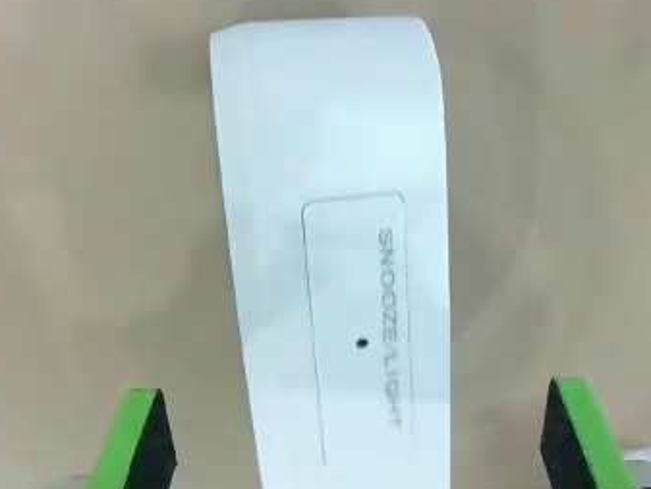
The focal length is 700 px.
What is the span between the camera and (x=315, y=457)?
163 mm

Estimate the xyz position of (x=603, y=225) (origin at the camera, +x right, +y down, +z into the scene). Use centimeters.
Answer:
(9.5, -0.6, 22.8)

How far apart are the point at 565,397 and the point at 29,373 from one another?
17.9 centimetres

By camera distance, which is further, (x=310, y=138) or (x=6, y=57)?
(x=6, y=57)

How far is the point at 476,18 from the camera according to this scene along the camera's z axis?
204mm

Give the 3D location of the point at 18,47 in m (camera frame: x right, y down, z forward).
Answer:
(-0.094, -0.059, 0.195)

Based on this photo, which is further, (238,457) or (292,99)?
(238,457)

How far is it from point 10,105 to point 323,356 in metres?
0.126

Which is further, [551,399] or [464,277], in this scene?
[464,277]

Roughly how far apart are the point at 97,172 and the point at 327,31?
100 mm

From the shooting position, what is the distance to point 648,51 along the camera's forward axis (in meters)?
0.211

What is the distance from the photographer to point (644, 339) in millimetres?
244

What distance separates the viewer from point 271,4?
19.8cm

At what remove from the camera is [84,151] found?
0.206 metres

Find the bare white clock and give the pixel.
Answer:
(327, 207)

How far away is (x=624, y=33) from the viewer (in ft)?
0.683

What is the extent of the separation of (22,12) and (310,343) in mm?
132

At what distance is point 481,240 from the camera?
0.226 meters
